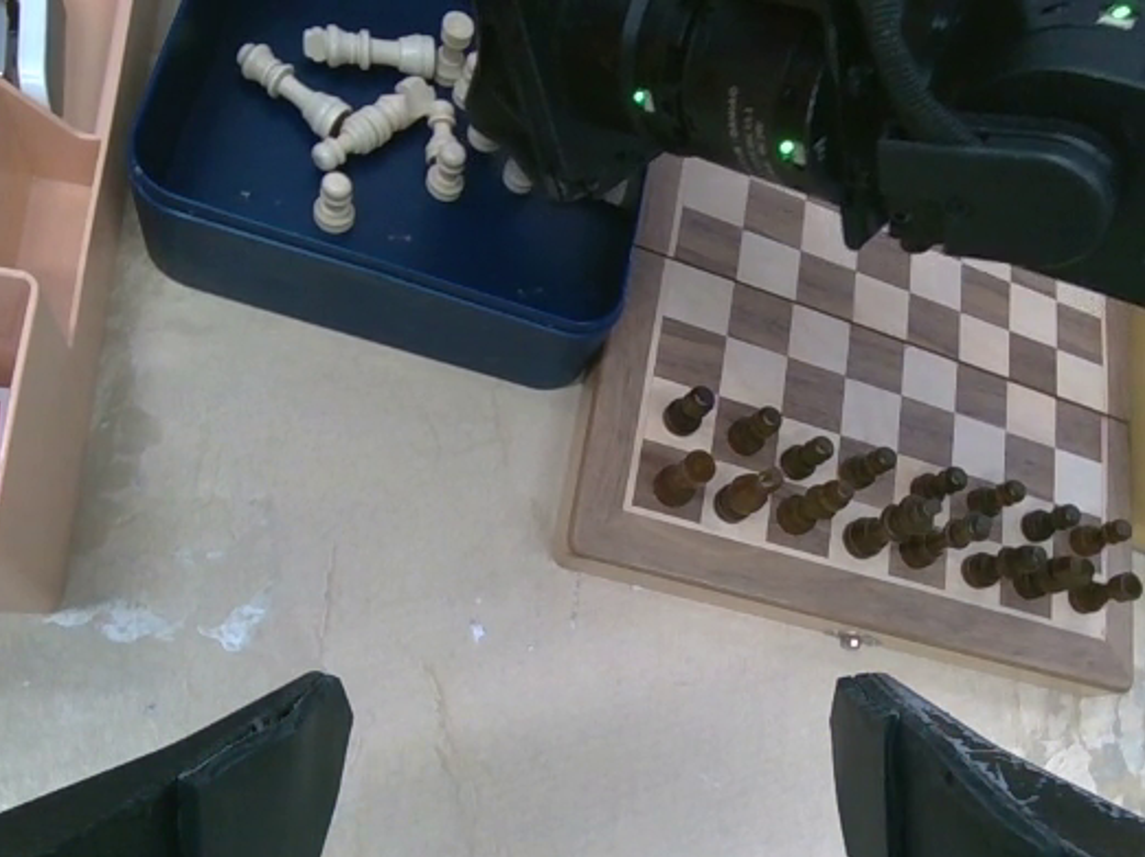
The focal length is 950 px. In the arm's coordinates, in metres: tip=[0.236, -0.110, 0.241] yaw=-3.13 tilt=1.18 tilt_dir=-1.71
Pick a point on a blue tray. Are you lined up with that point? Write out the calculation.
Blue tray: pixel (413, 294)
Spot straight below the gripper: (418, 781)
Offset right in the image: about -0.022 m
Offset up in the image: about 0.172 m
Image right, in the arm's axes = (cos(yaw), sin(yaw)) = (cos(-3.13), sin(-3.13)) = (-1.000, -0.012)
Image up, in the arm's axes = (-sin(yaw), cos(yaw)) = (0.012, -1.000)
Move = offset right * image right + offset up * image up = -0.022 * (-1.000, -0.012) + 0.172 * (0.012, -1.000) = (0.024, -0.172) m
New position = tip + move = (0.236, -0.110) + (0.024, -0.172) = (0.260, -0.282) m
Length of the move = sqrt(0.024^2 + (-0.172)^2) = 0.174 m
Lined up (within 0.02 m)? 0.174 >= 0.02, so no
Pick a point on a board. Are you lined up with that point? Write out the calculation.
Board: pixel (935, 356)
Spot straight below the gripper: (418, 781)
Offset right in the image: about 0.229 m
Offset up in the image: about 0.206 m
Image right, in the arm's axes = (cos(yaw), sin(yaw)) = (cos(-3.13), sin(-3.13)) = (-1.000, -0.012)
Image up, in the arm's axes = (-sin(yaw), cos(yaw)) = (0.012, -1.000)
Move = offset right * image right + offset up * image up = 0.229 * (-1.000, -0.012) + 0.206 * (0.012, -1.000) = (-0.227, -0.209) m
New position = tip + move = (0.236, -0.110) + (-0.227, -0.209) = (0.009, -0.319) m
Length of the move = sqrt((-0.227)^2 + (-0.209)^2) = 0.309 m
Lined up (within 0.02 m)? 0.309 >= 0.02, so no
